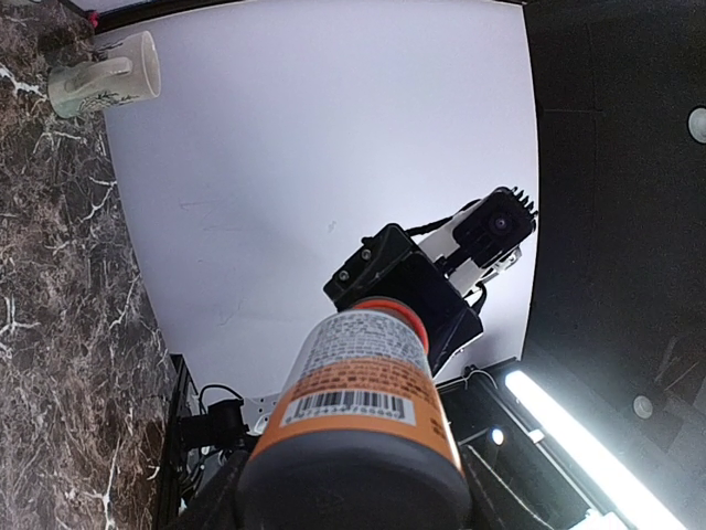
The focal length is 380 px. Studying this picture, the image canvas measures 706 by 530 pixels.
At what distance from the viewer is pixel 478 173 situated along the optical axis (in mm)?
820

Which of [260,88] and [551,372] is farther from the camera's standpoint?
[551,372]

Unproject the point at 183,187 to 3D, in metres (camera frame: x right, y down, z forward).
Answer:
(-0.309, -0.154, 0.680)

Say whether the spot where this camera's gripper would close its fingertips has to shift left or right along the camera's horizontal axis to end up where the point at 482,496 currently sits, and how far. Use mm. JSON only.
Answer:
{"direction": "right", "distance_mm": 27}

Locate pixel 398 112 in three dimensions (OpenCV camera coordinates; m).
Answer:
(0.115, -0.318, 0.731)

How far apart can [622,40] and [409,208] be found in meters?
2.146

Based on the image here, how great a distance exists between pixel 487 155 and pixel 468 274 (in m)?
0.663

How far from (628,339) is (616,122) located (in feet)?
4.928

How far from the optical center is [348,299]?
0.211 meters

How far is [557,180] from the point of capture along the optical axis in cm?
263.7

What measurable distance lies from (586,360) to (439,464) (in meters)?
3.372

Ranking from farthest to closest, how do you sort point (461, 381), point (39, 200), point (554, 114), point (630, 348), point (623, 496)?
point (554, 114) → point (630, 348) → point (461, 381) → point (623, 496) → point (39, 200)

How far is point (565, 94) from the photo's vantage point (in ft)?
7.432

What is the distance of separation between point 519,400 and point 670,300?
1.799 meters

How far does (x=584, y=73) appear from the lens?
79.09 inches

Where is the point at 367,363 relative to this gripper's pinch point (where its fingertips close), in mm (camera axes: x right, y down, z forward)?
(4, -29, 1)

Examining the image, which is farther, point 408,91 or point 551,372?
point 551,372

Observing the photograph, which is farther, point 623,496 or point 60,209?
point 623,496

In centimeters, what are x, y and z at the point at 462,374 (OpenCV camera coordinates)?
(34.5, 31.1, 102.6)

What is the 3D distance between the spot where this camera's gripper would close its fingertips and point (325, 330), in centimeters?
4.7

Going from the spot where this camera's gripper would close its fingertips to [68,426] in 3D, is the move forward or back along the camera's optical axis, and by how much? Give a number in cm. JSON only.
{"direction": "forward", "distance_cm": 20.2}

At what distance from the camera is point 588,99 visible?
2064 mm

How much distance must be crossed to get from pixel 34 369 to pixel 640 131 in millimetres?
2742

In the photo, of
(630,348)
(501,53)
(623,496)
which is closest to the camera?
(623,496)

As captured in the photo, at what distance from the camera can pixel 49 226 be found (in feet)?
1.110

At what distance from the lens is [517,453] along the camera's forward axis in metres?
0.761

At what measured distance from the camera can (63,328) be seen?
33.7 centimetres
